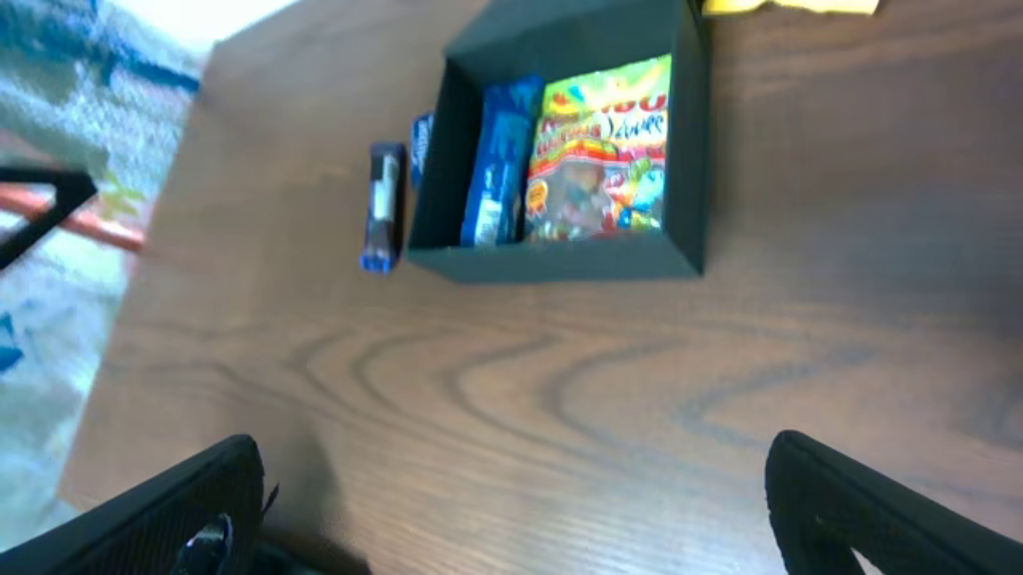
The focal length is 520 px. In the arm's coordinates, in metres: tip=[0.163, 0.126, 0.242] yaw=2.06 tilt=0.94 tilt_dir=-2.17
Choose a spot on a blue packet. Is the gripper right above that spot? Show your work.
Blue packet: pixel (502, 150)
Where the gripper would land: (751, 482)
Offset right in the image: about -0.140 m
Offset up in the image: about 0.250 m
Image right, in the arm's axes = (cos(yaw), sin(yaw)) = (cos(2.06), sin(2.06)) = (-0.470, 0.883)
Image up, in the arm's axes = (-sin(yaw), cos(yaw)) = (-0.883, -0.470)
Move = offset right * image right + offset up * image up = -0.140 * (-0.470, 0.883) + 0.250 * (-0.883, -0.470) = (-0.155, -0.241) m
Target = tip + move = (0.163, 0.126) + (-0.155, -0.241) = (0.008, -0.115) m
Distance to move = sqrt((-0.155)^2 + (-0.241)^2) = 0.287 m
Lined up (within 0.02 m)? 0.287 >= 0.02, so no
